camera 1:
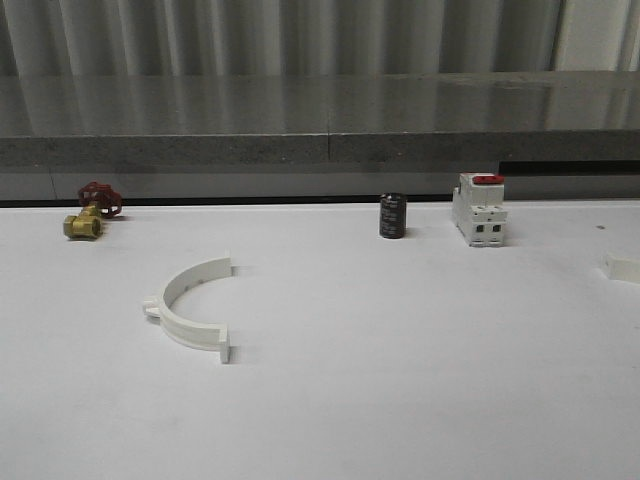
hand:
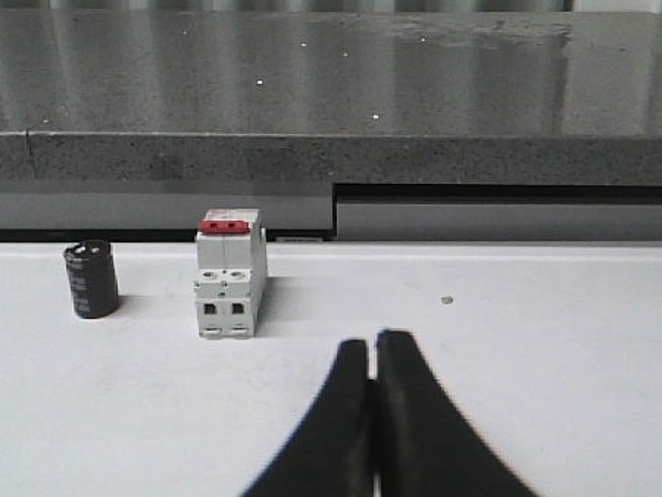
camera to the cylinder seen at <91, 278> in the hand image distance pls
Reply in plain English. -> The camera is 48.1cm from the cylinder seen at <91, 278> in the hand image.
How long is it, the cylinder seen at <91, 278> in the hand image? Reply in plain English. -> About 5.3cm.
